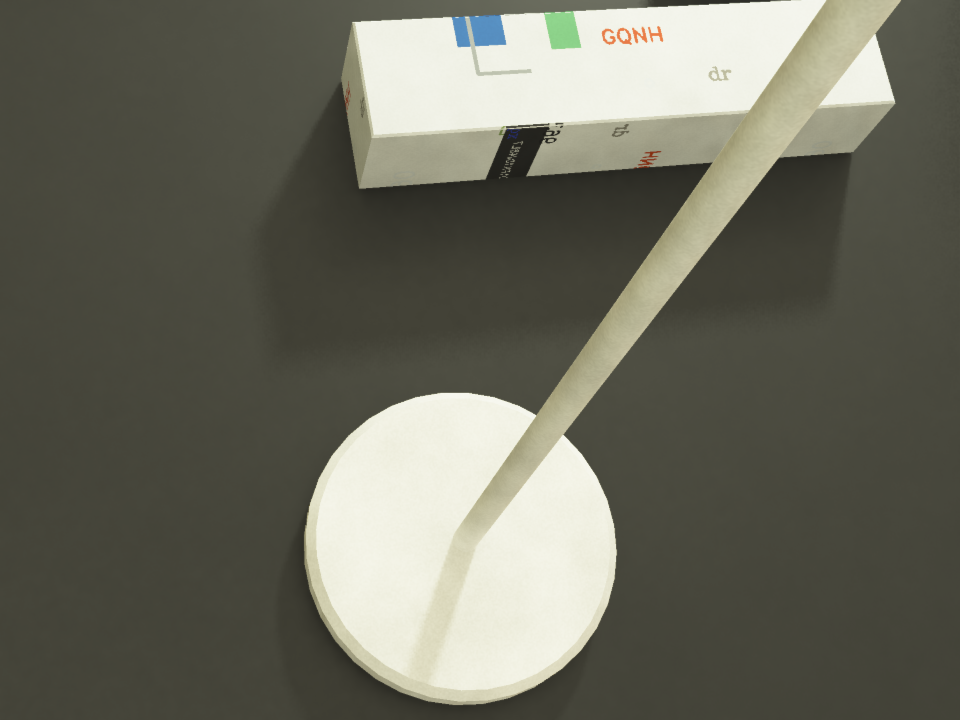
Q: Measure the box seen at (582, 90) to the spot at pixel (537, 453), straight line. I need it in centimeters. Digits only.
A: 18.3
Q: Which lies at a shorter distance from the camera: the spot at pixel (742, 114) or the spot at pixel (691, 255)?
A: spot at pixel (691, 255)
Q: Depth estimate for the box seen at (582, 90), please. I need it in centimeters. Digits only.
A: 53.0
